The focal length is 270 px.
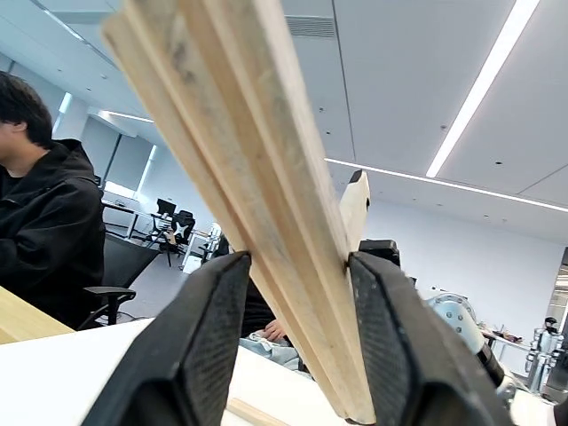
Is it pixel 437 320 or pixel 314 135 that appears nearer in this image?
pixel 437 320

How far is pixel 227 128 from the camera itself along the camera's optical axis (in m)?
0.076

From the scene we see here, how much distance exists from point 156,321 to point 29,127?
1172 mm

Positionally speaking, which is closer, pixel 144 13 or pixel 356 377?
pixel 144 13

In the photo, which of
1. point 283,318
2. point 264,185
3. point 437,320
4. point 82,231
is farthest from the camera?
point 82,231

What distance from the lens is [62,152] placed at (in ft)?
2.968

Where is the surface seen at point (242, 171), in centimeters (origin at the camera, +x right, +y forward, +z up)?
(-1.5, 8.2, 1.9)

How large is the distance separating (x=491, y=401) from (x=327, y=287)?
0.064m

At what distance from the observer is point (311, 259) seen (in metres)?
0.098

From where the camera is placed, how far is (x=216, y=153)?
8.1 centimetres

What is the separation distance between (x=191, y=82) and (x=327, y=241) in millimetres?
64

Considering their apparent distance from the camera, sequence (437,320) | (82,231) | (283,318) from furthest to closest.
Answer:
(82,231) → (283,318) → (437,320)

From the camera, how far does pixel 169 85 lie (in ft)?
0.244

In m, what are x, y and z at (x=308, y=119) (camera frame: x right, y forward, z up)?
(0.005, 0.090, 0.039)

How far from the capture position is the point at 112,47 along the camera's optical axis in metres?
0.073

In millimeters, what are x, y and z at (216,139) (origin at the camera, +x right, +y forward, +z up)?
(-22, 79, 28)

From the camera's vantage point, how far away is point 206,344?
6.3 cm

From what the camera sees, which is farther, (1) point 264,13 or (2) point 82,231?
(2) point 82,231

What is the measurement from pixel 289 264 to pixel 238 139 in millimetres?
48

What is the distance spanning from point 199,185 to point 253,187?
0.021 meters

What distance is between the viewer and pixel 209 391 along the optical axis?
6.5 centimetres

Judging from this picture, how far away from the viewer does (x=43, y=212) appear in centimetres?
80.3

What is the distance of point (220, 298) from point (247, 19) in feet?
0.230
